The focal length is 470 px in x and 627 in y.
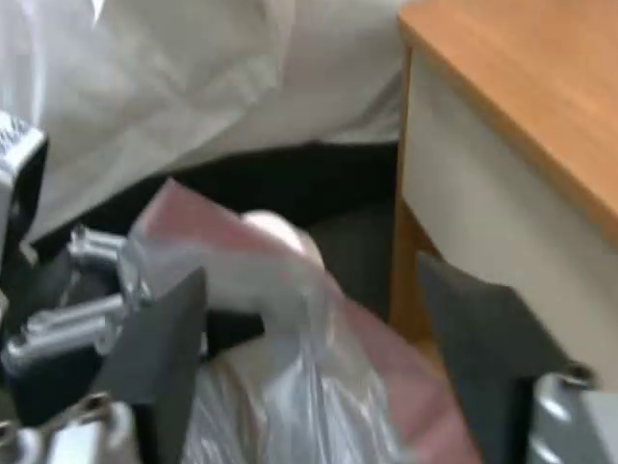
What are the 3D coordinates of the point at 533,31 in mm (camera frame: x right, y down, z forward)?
(176, -118, 381)

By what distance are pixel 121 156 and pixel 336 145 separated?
246mm

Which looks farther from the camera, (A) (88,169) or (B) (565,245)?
(A) (88,169)

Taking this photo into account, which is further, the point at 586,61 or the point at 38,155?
the point at 586,61

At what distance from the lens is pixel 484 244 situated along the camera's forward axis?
393 mm

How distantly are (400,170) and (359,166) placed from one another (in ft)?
0.259

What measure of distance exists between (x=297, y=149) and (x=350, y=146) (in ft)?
0.219

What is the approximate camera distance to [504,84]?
1.100 feet

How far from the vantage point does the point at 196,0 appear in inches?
15.13

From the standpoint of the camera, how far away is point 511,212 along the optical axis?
353 mm

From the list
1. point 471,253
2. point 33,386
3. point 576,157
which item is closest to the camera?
point 33,386

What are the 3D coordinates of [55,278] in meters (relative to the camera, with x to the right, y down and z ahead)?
(-0.127, 0.017, 0.226)

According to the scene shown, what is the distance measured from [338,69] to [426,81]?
0.112 m

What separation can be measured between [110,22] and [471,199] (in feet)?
1.046

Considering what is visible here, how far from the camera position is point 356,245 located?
0.630m

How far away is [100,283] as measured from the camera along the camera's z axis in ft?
0.759

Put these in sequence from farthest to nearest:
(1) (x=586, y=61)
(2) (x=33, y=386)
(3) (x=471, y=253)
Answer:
(3) (x=471, y=253) → (1) (x=586, y=61) → (2) (x=33, y=386)

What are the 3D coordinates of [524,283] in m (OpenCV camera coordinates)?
(0.159, 0.029, 0.358)

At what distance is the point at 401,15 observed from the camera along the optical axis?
42.5 centimetres

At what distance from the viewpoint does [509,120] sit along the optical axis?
31.1 centimetres

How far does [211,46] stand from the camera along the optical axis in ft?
1.326

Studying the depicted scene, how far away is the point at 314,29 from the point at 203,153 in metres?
0.147

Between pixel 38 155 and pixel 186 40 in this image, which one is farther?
pixel 186 40
